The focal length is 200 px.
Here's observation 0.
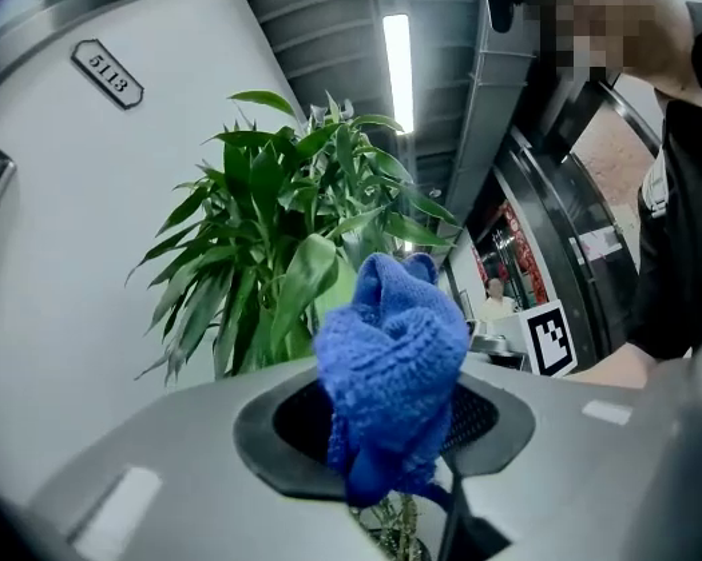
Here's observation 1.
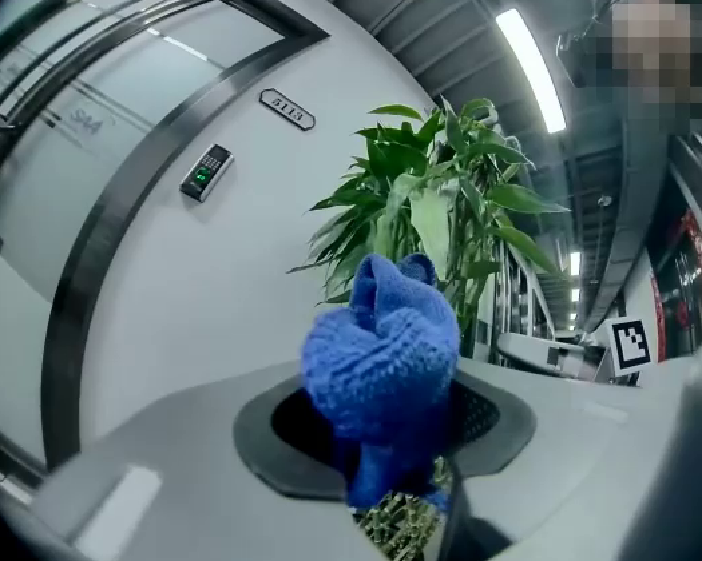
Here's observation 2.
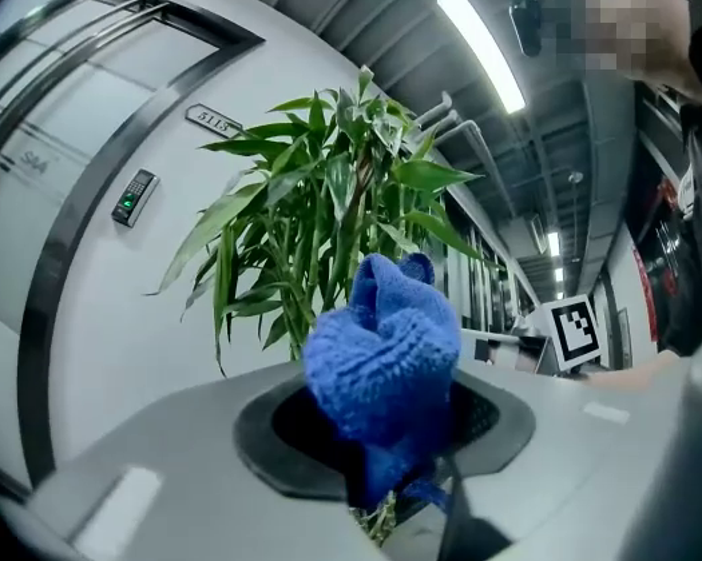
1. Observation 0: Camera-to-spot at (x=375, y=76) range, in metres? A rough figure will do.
1.4 meters
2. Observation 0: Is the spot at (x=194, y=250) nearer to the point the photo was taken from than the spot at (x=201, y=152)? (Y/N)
Y
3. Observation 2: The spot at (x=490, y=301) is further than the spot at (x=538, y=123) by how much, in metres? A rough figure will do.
1.1 meters
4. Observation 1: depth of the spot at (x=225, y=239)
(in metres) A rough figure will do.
0.6 meters
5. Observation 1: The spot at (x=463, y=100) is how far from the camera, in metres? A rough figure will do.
1.4 meters
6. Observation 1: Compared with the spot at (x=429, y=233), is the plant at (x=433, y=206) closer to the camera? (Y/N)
N
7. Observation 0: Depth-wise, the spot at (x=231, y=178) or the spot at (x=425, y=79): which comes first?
the spot at (x=231, y=178)
